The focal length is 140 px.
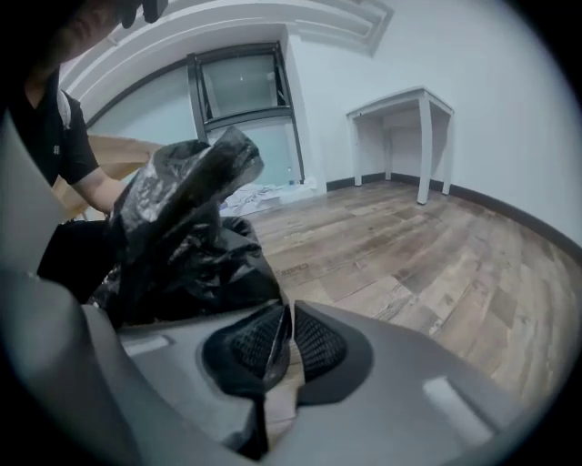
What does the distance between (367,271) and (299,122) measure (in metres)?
1.427

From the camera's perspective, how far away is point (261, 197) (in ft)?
3.855

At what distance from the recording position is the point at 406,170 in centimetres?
120.6

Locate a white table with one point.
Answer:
[398, 107]

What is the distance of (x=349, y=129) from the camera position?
113.7 cm

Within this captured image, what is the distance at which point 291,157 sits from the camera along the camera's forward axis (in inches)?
56.31

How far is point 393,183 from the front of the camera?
133.1cm

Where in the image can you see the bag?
(183, 232)

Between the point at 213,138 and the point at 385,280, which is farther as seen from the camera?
the point at 213,138

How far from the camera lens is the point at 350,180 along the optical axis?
137.8 cm

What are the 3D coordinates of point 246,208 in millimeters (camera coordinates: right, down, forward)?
(-398, -214, 1164)

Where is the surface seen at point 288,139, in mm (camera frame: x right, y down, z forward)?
(-38, -1025, 1335)

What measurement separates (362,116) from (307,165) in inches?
28.34

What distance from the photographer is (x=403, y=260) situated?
0.390 m

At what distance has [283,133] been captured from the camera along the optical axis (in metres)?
1.291

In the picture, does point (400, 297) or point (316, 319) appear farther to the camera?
point (400, 297)

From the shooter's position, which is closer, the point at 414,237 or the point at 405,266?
the point at 405,266

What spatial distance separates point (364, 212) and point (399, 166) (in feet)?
3.782

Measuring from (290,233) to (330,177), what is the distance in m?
0.914
